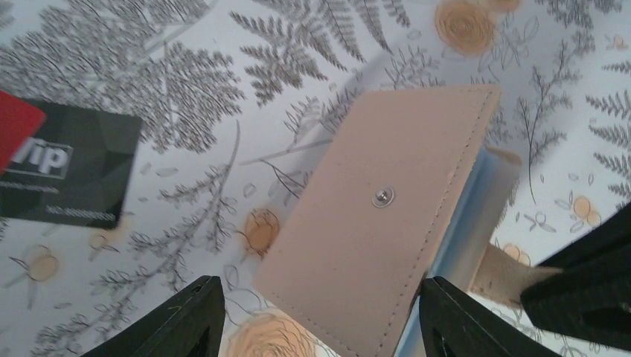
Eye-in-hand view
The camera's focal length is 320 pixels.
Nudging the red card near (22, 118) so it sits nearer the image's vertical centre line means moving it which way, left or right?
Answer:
right
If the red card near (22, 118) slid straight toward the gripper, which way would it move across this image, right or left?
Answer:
right
